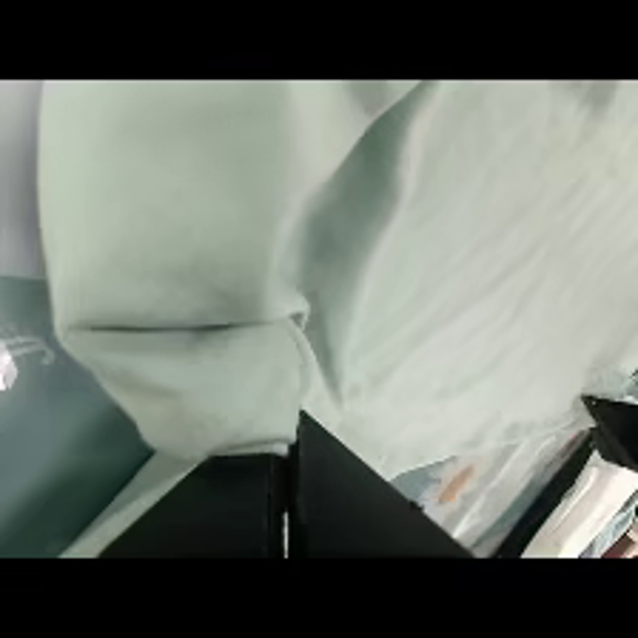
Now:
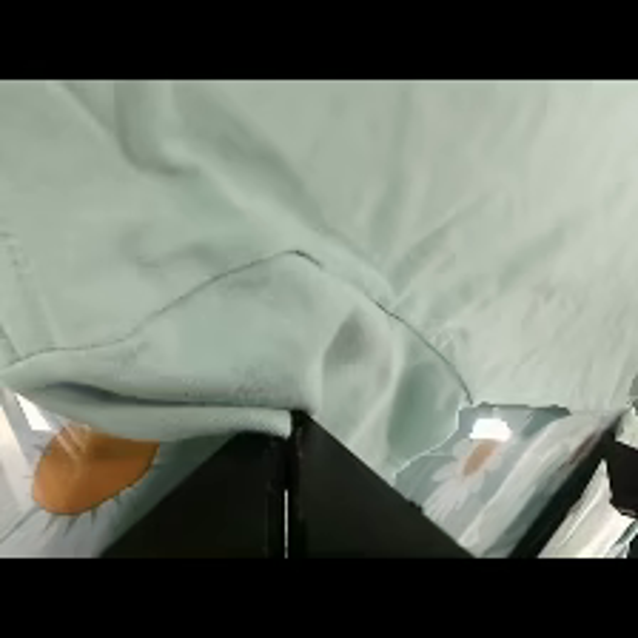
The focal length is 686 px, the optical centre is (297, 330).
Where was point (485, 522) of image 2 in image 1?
[472, 525]
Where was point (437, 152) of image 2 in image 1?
[358, 348]
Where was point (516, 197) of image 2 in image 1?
[445, 338]
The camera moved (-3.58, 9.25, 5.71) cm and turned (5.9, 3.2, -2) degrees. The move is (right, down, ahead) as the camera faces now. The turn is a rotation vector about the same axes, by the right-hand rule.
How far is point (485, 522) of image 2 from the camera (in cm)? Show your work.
Match in image 1: (472, 525)
Lens distortion: small
With the camera's turn undone = (472, 525) rotated by (-5.9, -3.2, 2) degrees = (429, 606)
Parallax in y = 606 - 522 = 84 px
Pixels from centre = 606 - 330 = 276 px
Depth = (focal length * move down - pixels from centre * move ahead) / parallax = (686 * 9.25 - 276 * 5.71) / 84 = (6345.5 - 1575.96) / 84 = 4769.54 / 84 = 56.8 cm
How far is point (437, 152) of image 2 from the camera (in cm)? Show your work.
Match in image 1: (358, 348)
Lens distortion: small
With the camera's turn undone = (358, 348) rotated by (-5.9, -3.2, 2) degrees = (318, 420)
Parallax in y = 420 - 152 = 268 px
Pixels from centre = 420 - 330 = 90 px
Depth = (focal length * move down - pixels from centre * move ahead) / parallax = (686 * 9.25 - 90 * 5.71) / 268 = (6345.5 - 513.9) / 268 = 5831.6 / 268 = 21.8 cm
